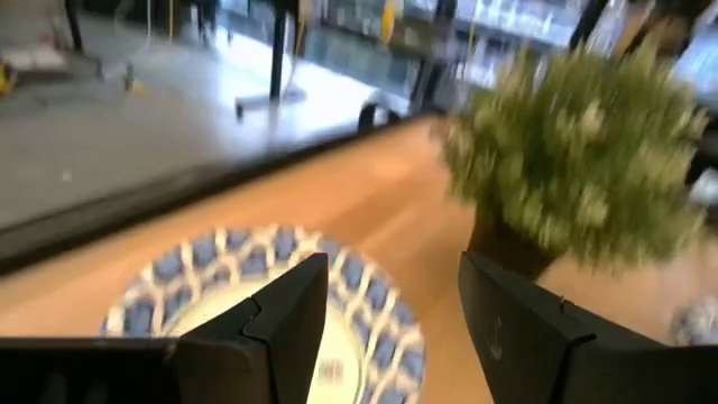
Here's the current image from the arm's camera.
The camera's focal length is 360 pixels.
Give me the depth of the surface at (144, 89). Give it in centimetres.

253.5cm

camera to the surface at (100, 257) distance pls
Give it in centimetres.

26.6cm

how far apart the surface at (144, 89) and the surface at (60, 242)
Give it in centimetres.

276.2cm

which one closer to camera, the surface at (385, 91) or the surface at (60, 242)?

the surface at (60, 242)

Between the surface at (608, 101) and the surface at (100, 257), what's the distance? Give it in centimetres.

36.9cm

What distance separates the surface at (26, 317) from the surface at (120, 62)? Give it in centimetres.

333.4cm

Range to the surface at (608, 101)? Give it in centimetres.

23.2cm

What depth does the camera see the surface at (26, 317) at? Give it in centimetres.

21.7cm

